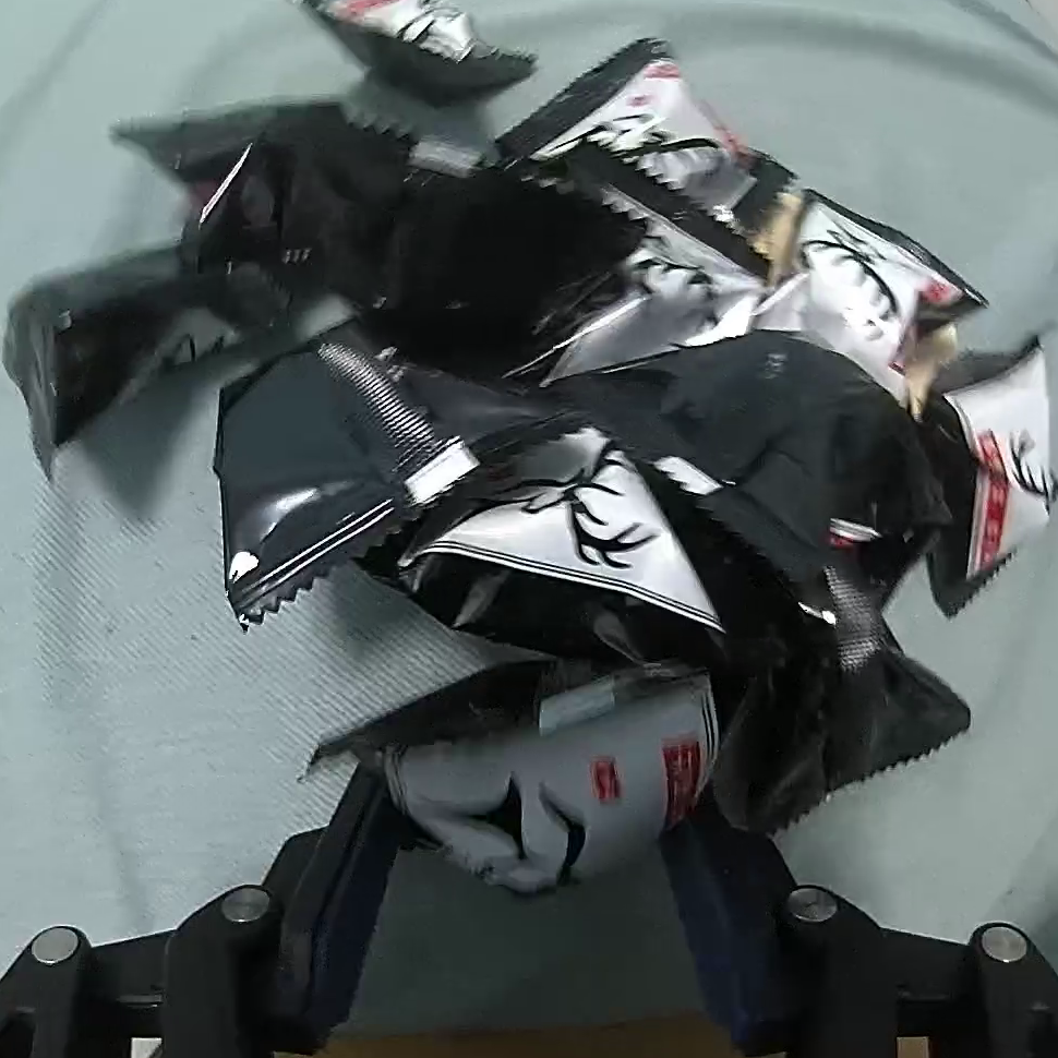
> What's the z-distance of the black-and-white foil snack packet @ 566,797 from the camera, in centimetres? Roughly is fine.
Approximately 9 cm
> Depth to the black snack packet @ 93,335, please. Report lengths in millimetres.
Approximately 92 mm
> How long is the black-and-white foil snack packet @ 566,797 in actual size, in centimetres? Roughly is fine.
Approximately 4 cm
